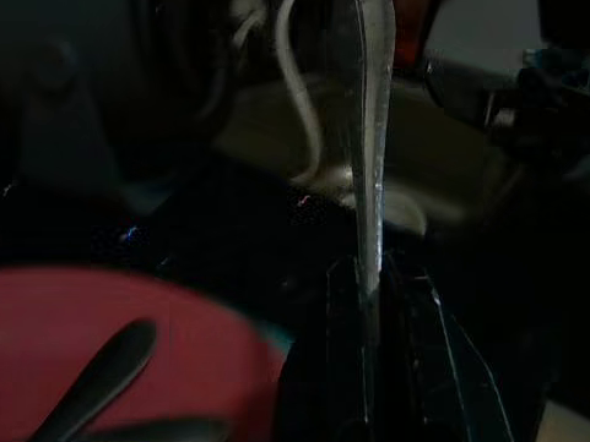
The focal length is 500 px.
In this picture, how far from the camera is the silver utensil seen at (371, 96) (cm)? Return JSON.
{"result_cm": 10.7}
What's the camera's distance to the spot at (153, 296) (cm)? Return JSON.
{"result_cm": 22.2}
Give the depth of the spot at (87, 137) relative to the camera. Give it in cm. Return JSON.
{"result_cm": 30.7}
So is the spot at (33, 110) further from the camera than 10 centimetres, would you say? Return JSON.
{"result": true}
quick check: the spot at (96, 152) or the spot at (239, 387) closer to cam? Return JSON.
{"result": "spot at (239, 387)"}
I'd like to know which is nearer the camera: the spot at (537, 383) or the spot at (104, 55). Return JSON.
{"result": "spot at (537, 383)"}
